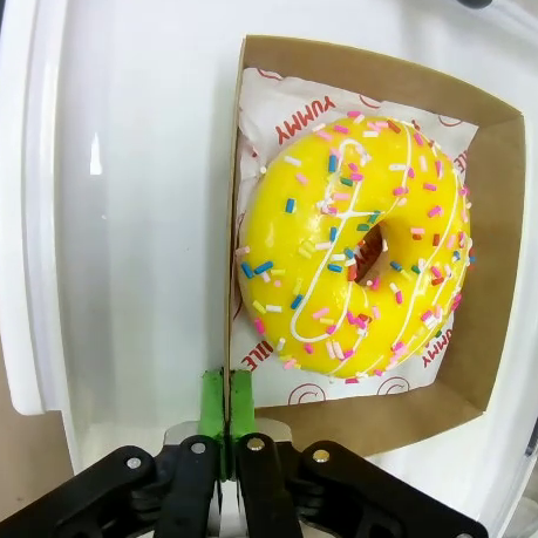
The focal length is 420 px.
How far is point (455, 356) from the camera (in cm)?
18.3
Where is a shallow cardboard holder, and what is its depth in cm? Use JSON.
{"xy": [369, 426], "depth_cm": 16.7}
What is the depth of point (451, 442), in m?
0.22
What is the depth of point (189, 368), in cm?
14.9
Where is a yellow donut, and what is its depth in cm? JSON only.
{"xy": [362, 174], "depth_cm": 12.0}
